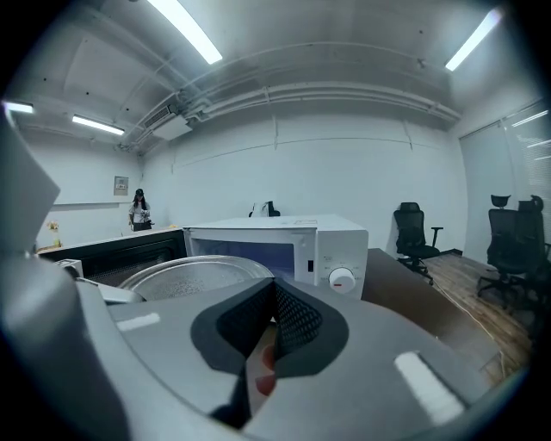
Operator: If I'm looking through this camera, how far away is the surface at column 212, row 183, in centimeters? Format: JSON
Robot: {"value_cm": 236.9}
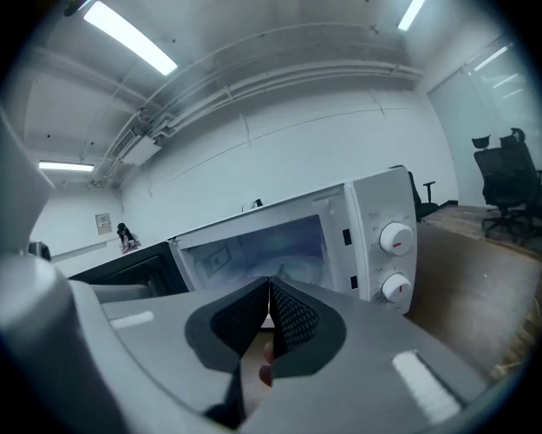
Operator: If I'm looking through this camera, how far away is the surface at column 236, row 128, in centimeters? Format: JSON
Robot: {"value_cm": 199.1}
